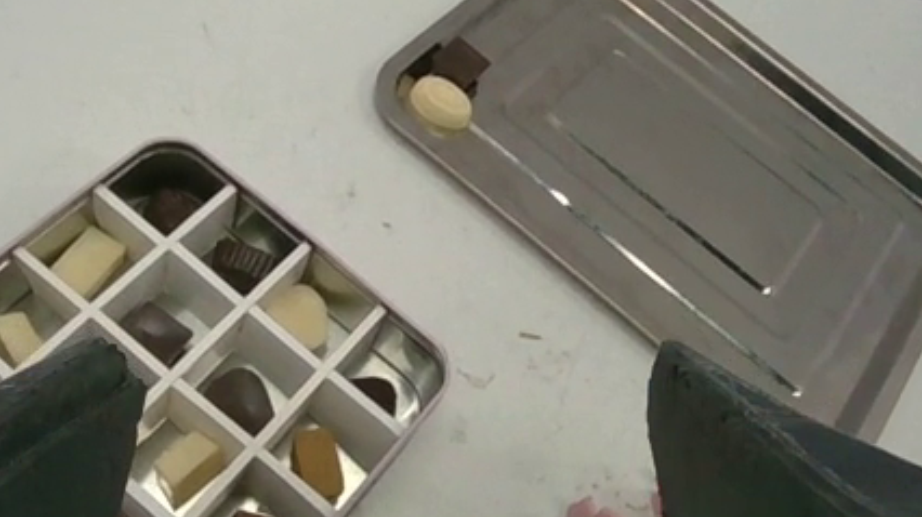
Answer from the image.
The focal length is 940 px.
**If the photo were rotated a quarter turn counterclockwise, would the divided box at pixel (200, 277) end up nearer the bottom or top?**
bottom

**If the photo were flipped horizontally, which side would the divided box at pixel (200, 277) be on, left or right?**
right

